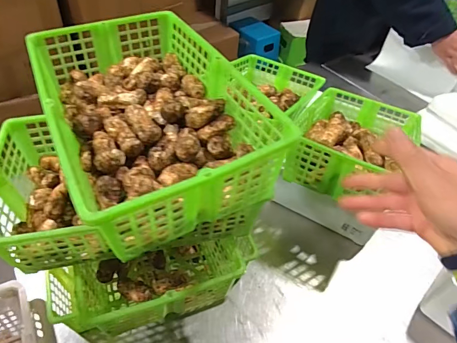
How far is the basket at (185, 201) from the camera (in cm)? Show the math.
Opposite edges: (68, 189), (300, 130)
Actual size: about 29.9 cm
Apparent size = sqrt((300 - 68)^2 + (189 - 130)^2) = 239 px
Focal length: about 350 px
Depth = focal length * actual size / apparent size = 350 * 29.9 / 239 = 43.8 cm
